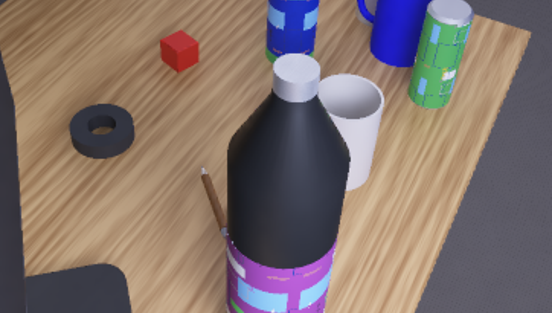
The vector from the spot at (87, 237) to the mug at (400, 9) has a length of 18.1 inches.
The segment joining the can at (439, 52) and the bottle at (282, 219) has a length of 16.6 inches.
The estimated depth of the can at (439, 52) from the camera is 34.0 inches.
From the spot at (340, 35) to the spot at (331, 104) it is 8.9 inches.
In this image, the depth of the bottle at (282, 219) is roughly 20.5 inches.
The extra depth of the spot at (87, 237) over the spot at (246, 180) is 10.0 inches.
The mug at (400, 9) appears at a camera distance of 36.4 inches.
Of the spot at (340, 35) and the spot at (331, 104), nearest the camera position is the spot at (331, 104).
